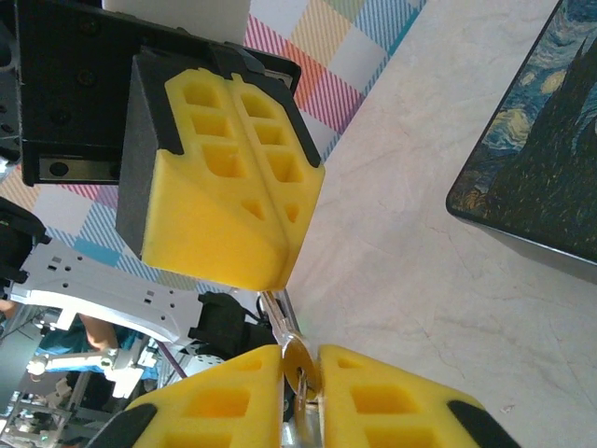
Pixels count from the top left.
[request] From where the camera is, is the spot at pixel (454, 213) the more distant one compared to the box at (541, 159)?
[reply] yes
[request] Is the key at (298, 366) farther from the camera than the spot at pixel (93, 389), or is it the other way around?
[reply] My answer is the spot at pixel (93, 389).
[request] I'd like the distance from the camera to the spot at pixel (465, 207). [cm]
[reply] 24.7 centimeters or so.
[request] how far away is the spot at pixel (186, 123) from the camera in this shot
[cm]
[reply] Approximately 9.2 centimeters.
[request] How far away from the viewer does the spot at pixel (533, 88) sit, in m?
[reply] Looks like 0.239 meters.
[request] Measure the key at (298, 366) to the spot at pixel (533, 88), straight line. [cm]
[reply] About 25.2 centimeters, straight-line.
